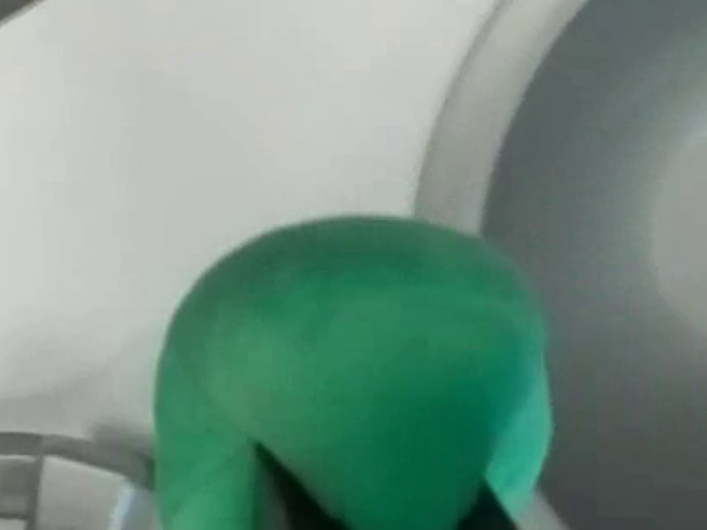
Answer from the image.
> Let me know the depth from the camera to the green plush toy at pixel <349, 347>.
Approximately 6 inches.
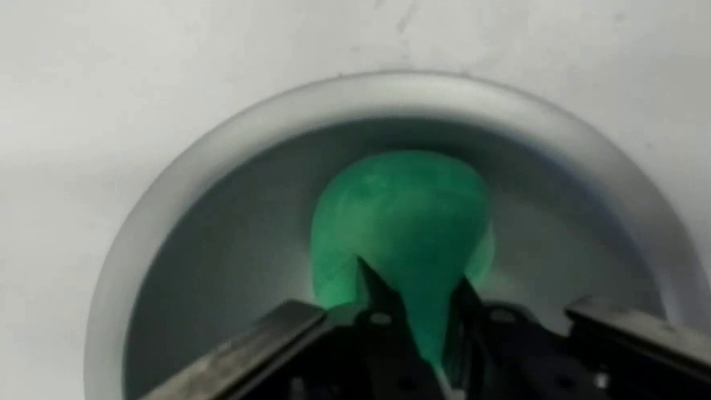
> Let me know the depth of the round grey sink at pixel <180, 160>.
Approximately 6 inches.
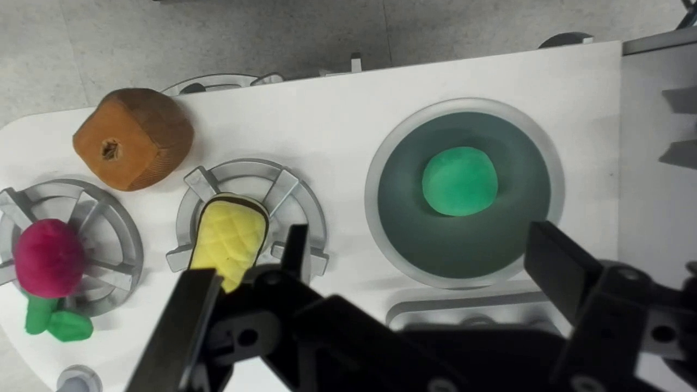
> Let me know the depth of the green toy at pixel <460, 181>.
Approximately 14 inches.
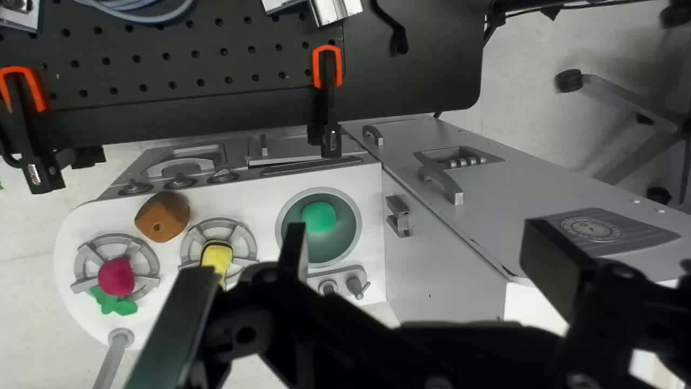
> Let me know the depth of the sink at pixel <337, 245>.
Approximately 30 inches.
